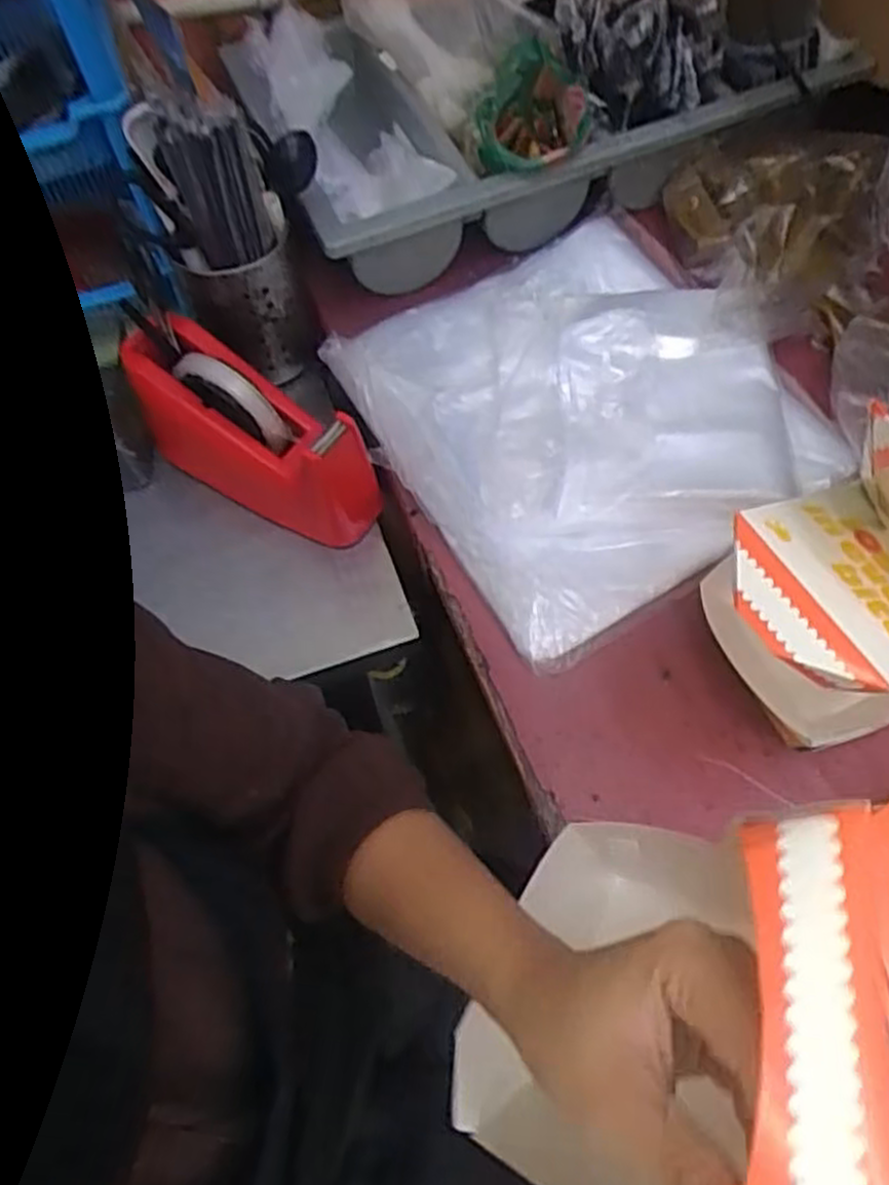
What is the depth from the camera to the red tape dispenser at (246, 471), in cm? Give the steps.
Edge pixels: (119, 352), (381, 511)
Physical size parallel to the image plane ≈ 23.2 cm
Size in pixels = √((381 - 119)² + (511 - 352)²) = 306 px
Focal length ≈ 810 px
Distance from the camera = focal length · physical size / size in pixels = 810 · 23.2 / 306 = 61.4 cm
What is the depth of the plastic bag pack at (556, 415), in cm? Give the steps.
Edge pixels: (494, 275), (689, 579)
Physical size parallel to the image plane ≈ 27.4 cm
Size in pixels = √((689 - 494)² + (579 - 275)²) = 361 px
Distance from the camera = focal length · physical size / size in pixels = 810 · 27.4 / 361 = 61.5 cm
